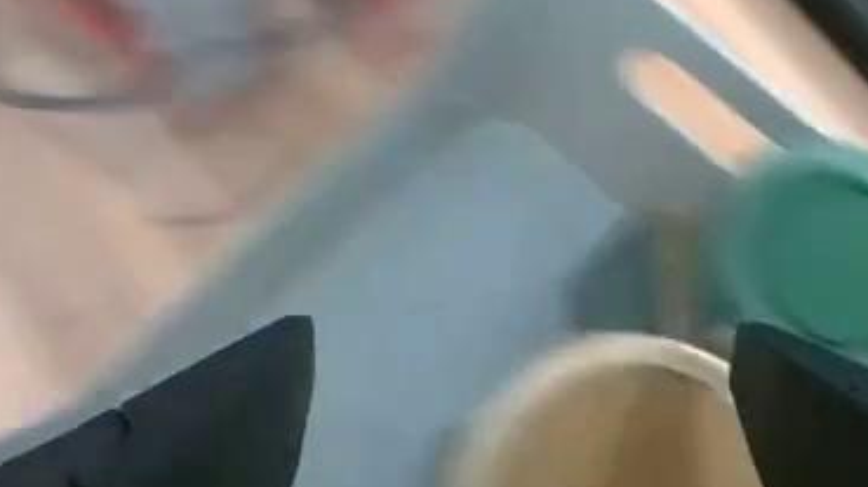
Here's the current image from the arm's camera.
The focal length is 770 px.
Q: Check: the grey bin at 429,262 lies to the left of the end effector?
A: yes
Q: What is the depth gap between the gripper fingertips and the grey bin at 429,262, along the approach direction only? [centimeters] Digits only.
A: 11.7
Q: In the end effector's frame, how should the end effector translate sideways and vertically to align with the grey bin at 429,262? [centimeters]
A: left by 2.3, down by 3.9
